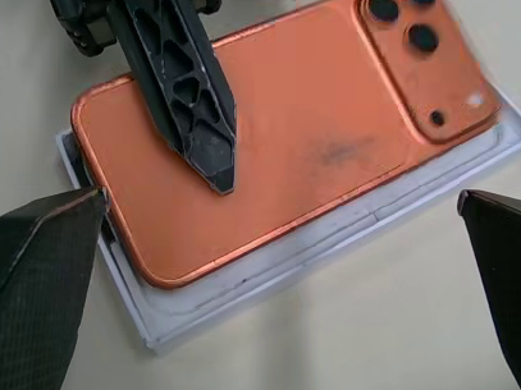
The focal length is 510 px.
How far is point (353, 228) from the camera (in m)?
0.189
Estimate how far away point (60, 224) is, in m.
0.078
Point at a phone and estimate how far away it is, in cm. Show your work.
Position in the image: (361, 85)
Edge pixels: (240, 32), (330, 210)
Span in pixels = √((330 − 240)² + (210 − 32)²) = 199 px
Actual span ≈ 7.7 cm
Distance = focal length × actual span / span in pixels = 510 × 7.7 / 199 = 19.7 cm
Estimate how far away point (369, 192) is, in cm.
19.5
